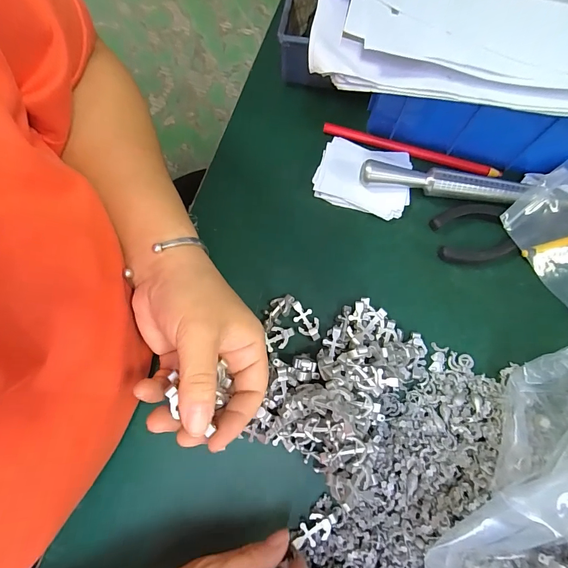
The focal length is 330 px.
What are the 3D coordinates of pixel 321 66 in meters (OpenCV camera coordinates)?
(0.026, -0.152, 0.233)

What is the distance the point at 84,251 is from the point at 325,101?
0.27m

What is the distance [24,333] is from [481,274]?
0.33 meters

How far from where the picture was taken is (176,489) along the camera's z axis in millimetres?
255

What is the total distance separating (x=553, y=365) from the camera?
221 mm

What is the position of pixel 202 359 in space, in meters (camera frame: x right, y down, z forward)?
(-0.045, 0.041, 0.182)

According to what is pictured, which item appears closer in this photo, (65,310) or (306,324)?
(65,310)

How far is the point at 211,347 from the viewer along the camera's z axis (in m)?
0.18

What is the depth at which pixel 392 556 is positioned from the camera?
0.744 feet

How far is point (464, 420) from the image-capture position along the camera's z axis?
254 mm

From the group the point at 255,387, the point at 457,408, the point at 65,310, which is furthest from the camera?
the point at 457,408

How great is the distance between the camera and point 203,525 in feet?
0.82

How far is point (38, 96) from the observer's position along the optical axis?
0.18m

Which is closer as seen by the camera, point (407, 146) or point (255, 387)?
point (255, 387)

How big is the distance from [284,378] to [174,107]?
129.8cm

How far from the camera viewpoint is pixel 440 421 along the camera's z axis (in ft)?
0.84

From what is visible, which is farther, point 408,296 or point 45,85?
point 408,296

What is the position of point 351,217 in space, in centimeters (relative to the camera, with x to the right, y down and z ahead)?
(6.2, -6.2, 30.8)

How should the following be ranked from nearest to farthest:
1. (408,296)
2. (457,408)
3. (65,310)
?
(65,310)
(457,408)
(408,296)

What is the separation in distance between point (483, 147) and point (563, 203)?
8.3 centimetres

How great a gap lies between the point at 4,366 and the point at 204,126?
3.921 ft

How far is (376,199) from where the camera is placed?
29.9cm

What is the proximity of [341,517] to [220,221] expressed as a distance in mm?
259
